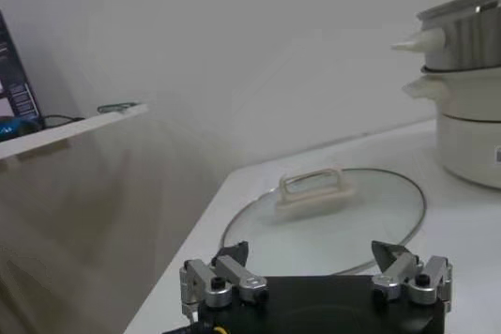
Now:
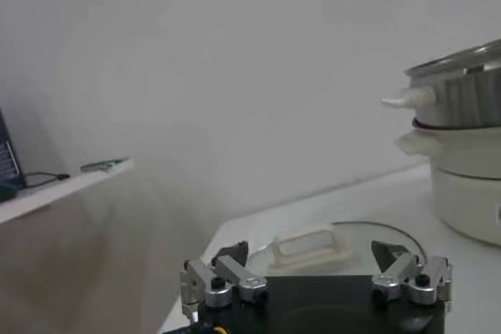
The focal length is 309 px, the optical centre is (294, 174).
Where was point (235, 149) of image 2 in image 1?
[246, 98]
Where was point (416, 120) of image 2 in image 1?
[425, 67]
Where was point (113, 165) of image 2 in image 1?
[128, 107]
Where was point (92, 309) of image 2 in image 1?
[111, 247]
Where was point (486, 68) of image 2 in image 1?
[500, 4]
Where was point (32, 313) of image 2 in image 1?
[57, 248]
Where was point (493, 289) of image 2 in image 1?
[484, 223]
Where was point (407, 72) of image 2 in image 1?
[419, 16]
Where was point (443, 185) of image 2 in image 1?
[446, 130]
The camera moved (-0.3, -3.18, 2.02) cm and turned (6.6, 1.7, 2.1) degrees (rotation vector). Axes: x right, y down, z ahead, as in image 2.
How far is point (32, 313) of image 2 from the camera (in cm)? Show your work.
In image 1: (57, 248)
Lens distortion: small
With the camera's turn undone = (57, 248) rotated by (-6.6, -1.7, -2.1) degrees = (36, 299)
Disparity in y = 299 - 313 = -14 px
Pixels from centre = 299 - 174 = 125 px
Depth = (focal length × move down - pixels from centre × move ahead) / disparity = (309 × (-3.18) - 125 × 2.02) / (-14) = (-982.62 - 252.5) / (-14) = -1235.12 / (-14) = 88.2 cm
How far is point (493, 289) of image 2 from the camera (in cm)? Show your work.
In image 1: (484, 223)
Lens distortion: small
With the camera's turn undone = (484, 223) rotated by (-6.6, -1.7, -2.1) degrees = (478, 252)
Disparity in y = 252 - 289 = -37 px
Pixels from centre = 252 - 174 = 78 px
Depth = (focal length × move down - pixels from centre × move ahead) / disparity = (309 × (-3.18) - 78 × 2.02) / (-37) = (-982.62 - 157.56) / (-37) = -1140.18 / (-37) = 30.8 cm
